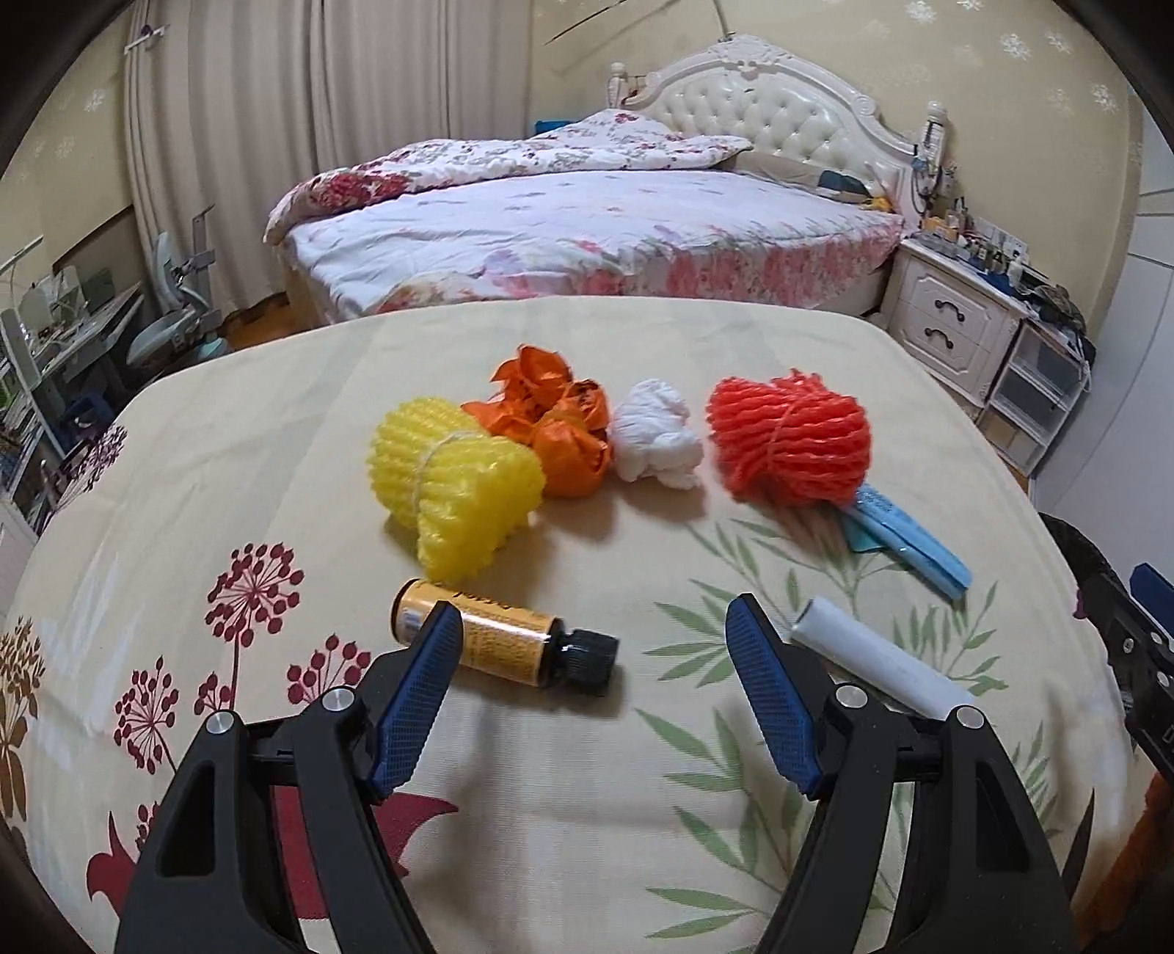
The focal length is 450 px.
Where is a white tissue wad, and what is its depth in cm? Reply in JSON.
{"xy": [657, 434], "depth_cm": 17.3}
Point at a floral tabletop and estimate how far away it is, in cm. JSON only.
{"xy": [221, 456], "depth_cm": 20.8}
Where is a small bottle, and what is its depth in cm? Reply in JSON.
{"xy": [507, 643], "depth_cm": 12.4}
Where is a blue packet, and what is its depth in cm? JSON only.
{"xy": [910, 540], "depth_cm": 16.1}
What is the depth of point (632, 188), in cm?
84.5
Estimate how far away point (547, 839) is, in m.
0.10
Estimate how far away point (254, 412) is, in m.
0.24
